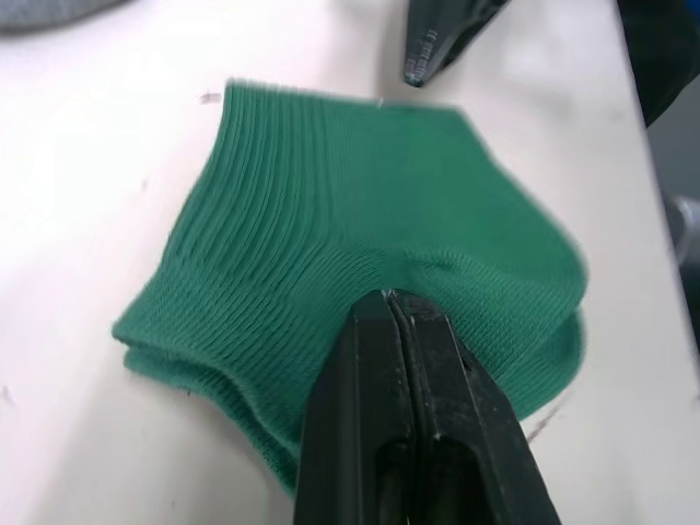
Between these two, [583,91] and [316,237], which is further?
[583,91]

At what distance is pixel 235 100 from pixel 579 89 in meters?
0.135

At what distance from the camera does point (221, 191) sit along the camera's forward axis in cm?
11.0

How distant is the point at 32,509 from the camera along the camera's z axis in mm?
88

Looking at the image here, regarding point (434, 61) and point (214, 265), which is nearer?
point (214, 265)

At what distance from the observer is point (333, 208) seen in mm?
112

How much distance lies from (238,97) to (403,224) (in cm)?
6.8

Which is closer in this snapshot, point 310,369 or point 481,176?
point 310,369

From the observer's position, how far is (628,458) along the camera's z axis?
0.096 m

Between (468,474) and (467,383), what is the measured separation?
0.043 feet

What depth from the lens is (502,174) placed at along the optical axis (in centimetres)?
13.2

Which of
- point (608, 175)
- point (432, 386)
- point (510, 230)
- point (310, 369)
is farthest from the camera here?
point (608, 175)

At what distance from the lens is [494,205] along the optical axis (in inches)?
4.77

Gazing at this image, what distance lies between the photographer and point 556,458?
94mm

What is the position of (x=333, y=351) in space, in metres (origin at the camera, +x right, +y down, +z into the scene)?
(-0.003, 0.015, 0.073)

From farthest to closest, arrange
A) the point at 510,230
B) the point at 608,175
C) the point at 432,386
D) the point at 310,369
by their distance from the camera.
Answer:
the point at 608,175, the point at 510,230, the point at 310,369, the point at 432,386

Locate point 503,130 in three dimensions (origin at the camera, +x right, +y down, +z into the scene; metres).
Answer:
(0.056, -0.047, 0.157)

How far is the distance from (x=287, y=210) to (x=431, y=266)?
0.127 ft

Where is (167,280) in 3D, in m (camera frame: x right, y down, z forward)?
(-0.039, 0.004, 0.094)

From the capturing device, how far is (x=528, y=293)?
10.0 cm

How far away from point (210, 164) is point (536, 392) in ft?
0.322

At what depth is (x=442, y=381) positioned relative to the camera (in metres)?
0.063

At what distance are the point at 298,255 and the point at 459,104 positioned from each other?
99mm
